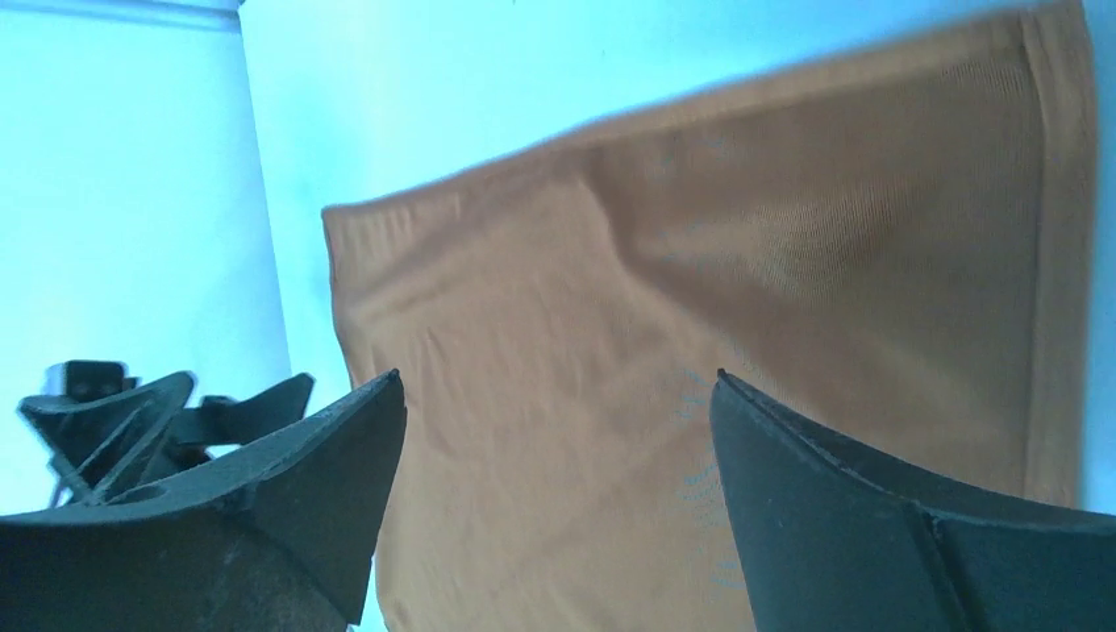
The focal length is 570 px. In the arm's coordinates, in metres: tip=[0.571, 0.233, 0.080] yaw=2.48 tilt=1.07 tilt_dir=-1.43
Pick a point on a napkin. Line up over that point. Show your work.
Napkin: pixel (737, 289)
Where the gripper would land: (705, 341)
Gap right in the image ≈ 0.011 m
Gap up in the image ≈ 0.019 m
Image right, in the arm's axes = (cos(yaw), sin(yaw)) = (cos(2.48), sin(2.48)) = (-0.789, 0.614)
Image up, in the arm's axes = (-sin(yaw), cos(yaw)) = (-0.614, -0.789)
Move = gap right × image right + gap up × image up = 0.011 × (-0.789, 0.614) + 0.019 × (-0.614, -0.789) = (-0.020, -0.008) m
Target = tip + move = (0.571, 0.233) + (-0.020, -0.008) = (0.551, 0.225) m
Distance to move = √((-0.020)² + (-0.008)²) = 0.022 m
Lined up already (within 0.02 m)? 0.022 ≥ 0.02, so no
